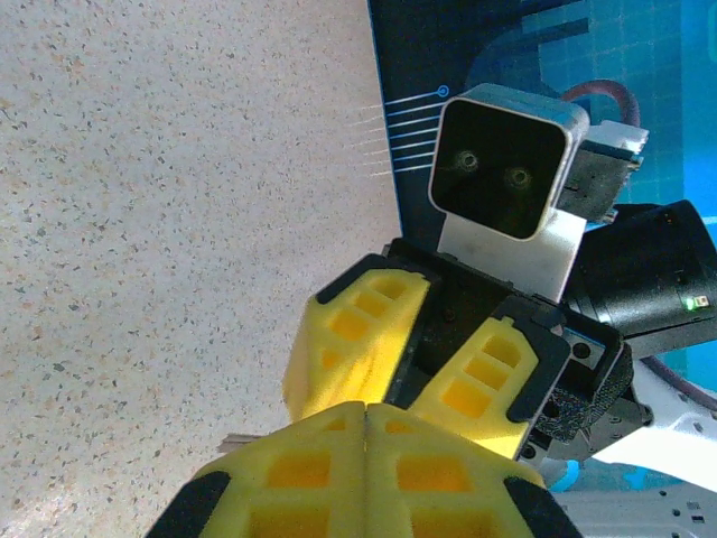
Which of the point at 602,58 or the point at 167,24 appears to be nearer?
the point at 167,24

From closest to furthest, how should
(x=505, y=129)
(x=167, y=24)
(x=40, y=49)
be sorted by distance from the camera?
1. (x=505, y=129)
2. (x=40, y=49)
3. (x=167, y=24)

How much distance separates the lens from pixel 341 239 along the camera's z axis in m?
0.484

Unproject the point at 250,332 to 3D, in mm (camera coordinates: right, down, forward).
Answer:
(-78, 46, 315)

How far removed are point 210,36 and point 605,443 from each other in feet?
1.208

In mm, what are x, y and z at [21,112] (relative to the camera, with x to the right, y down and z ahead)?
(-141, -65, 180)

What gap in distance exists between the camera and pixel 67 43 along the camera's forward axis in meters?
0.202

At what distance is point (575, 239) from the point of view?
6.28 inches

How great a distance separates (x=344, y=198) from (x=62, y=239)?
13.40 inches

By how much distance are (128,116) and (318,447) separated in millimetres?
227

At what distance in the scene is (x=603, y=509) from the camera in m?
0.390

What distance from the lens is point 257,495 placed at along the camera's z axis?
5.7 cm

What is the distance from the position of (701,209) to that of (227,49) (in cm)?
65.0

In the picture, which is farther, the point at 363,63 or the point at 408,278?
the point at 363,63

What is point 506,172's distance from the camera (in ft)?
0.463

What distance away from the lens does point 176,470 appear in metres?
0.241

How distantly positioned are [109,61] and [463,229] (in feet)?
0.652

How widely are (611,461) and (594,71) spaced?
556mm

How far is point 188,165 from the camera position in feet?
0.888

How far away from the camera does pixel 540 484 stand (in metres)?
0.061

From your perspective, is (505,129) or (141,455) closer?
(505,129)

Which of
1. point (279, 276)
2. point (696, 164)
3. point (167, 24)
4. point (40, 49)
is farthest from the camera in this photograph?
point (696, 164)

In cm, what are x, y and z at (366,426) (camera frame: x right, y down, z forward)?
(0.2, 2.8, 7.8)
